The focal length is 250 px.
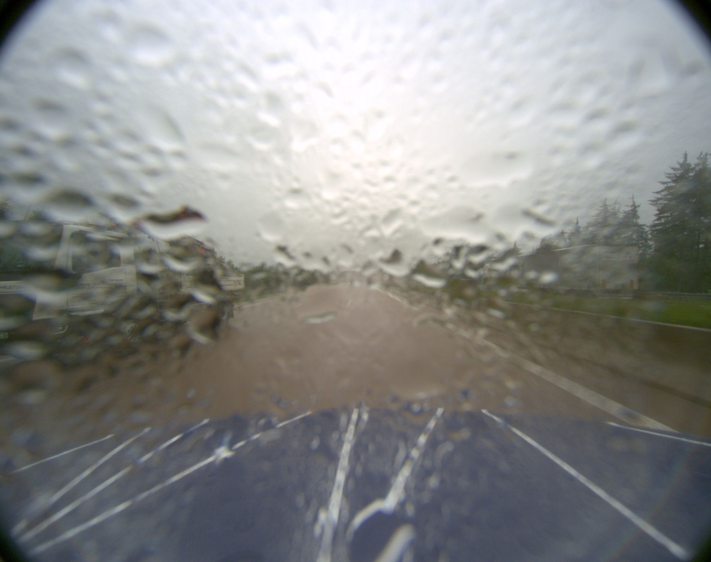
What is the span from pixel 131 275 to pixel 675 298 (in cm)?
2380

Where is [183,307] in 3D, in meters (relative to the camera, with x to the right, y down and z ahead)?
(-5.21, 0.71, 7.50)

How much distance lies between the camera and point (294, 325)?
9598mm

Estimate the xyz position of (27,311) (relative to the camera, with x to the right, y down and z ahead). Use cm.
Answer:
(-629, 53, 476)

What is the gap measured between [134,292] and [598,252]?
23.1 meters

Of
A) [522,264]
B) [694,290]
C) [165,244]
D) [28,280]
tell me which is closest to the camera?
[28,280]

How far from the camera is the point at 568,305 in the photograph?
6.11 meters

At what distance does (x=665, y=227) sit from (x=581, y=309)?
1461 centimetres

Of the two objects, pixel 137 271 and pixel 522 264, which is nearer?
pixel 137 271

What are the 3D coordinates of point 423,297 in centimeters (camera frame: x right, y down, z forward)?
(422, 88, 1593)

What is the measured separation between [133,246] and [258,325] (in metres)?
5.04

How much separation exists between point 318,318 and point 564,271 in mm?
19692

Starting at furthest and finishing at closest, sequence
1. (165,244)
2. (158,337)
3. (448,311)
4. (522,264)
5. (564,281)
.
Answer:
(522,264) > (564,281) > (448,311) > (165,244) > (158,337)

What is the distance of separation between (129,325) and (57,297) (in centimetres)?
133

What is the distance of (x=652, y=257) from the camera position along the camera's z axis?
14601 mm

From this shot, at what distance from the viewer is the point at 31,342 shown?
4.74 meters

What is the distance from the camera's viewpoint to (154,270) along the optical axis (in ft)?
23.8

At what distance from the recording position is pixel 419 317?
10.4 m

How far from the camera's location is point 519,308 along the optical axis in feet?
21.8

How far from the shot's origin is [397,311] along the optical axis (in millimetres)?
12704

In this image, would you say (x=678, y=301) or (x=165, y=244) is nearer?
(x=165, y=244)

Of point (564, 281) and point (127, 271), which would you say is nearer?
point (127, 271)

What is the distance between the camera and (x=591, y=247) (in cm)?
1700
